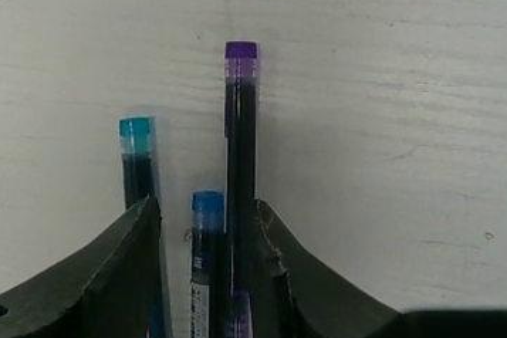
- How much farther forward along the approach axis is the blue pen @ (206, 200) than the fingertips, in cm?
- Approximately 1.5 centimeters.
